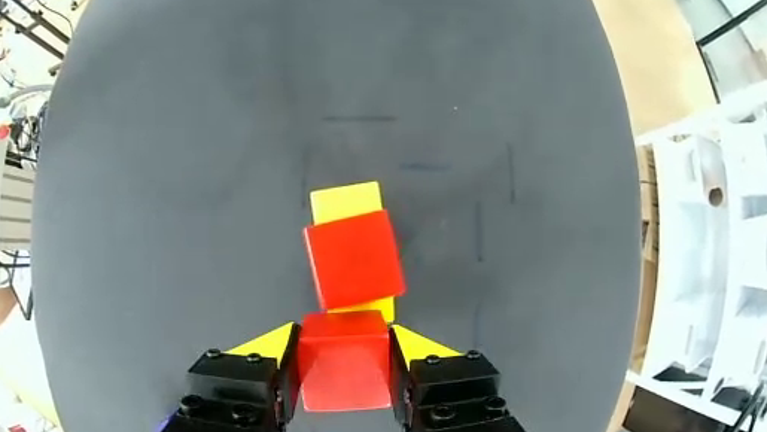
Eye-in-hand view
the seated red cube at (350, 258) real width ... 3.0 cm.
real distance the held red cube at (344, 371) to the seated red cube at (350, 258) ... 3.9 cm.
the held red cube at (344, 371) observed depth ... 9.4 cm.
